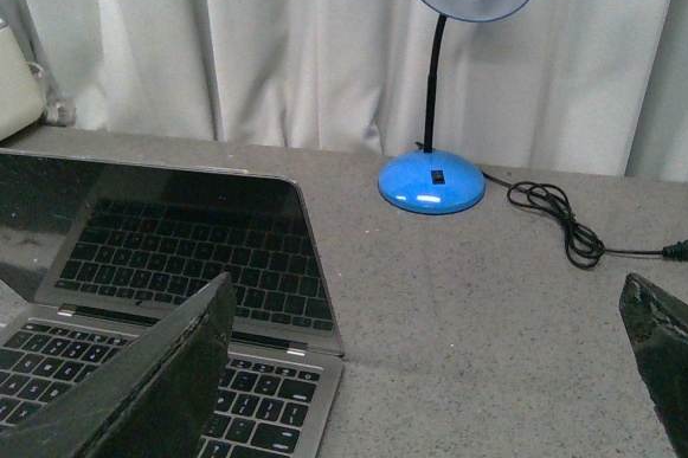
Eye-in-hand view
1. Relative to the TCP, is the laptop at (143, 233) off to the right?
No.
2. The laptop at (143, 233): still ahead of the fingertips after they advance 39 centimeters in the direction they face?
No.
